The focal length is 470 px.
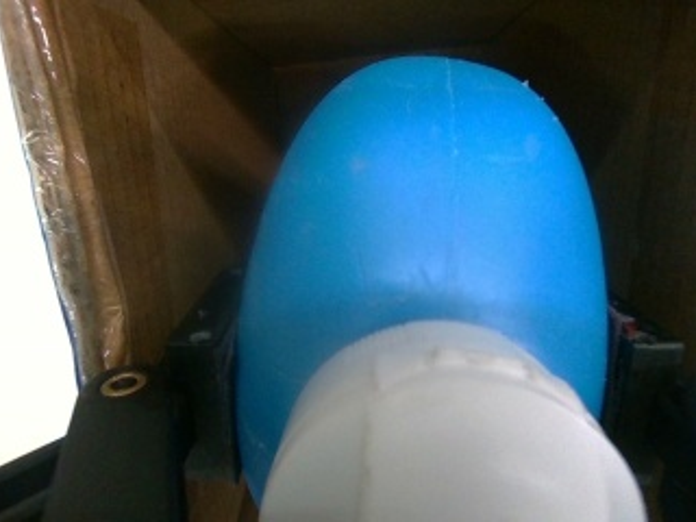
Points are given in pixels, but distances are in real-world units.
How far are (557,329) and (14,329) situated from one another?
289mm

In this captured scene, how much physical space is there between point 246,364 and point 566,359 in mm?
53

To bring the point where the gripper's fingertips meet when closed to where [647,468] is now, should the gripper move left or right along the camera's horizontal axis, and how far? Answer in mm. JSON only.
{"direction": "right", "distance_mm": 41}

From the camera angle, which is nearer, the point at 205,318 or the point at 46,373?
the point at 205,318

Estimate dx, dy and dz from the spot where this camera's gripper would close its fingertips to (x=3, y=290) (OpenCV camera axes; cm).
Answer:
(-19.8, 0.8, 14.3)

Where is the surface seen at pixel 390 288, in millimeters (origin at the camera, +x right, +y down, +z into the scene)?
(6, 4, 72)

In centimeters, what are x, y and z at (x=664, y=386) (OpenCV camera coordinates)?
(5.3, 2.1, 7.7)

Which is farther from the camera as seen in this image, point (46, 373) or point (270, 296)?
point (46, 373)

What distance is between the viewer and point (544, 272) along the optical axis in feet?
0.250

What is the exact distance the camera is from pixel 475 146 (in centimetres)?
7.5

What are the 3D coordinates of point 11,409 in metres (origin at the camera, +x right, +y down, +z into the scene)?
(-0.195, 0.087, 0.274)

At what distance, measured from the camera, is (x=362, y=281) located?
7.3cm

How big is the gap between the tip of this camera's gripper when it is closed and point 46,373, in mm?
245

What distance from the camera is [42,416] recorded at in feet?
0.900

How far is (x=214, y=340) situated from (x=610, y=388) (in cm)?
7.0

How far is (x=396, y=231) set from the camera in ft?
0.239

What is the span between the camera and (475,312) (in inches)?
2.85

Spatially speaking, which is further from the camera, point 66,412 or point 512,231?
point 66,412

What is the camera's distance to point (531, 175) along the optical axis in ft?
0.252

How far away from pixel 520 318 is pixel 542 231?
0.015 meters

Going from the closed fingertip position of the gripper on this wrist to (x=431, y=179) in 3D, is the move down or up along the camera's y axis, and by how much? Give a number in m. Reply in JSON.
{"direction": "up", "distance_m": 0.020}

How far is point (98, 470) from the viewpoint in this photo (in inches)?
2.19

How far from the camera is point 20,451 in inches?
11.04
